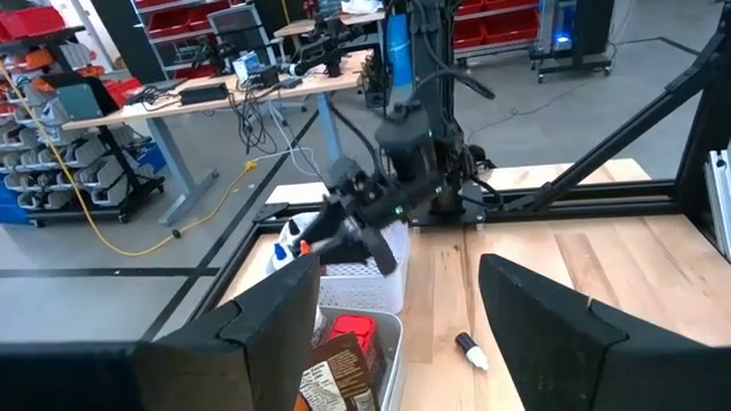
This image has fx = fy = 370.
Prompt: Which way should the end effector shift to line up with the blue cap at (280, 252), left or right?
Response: It's left for the blue cap at (280, 252).

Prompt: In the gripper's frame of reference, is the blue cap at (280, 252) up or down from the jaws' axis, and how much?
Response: Move the gripper 16.7 centimetres down.

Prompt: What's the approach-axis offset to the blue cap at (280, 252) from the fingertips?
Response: Approximately 34.4 centimetres.

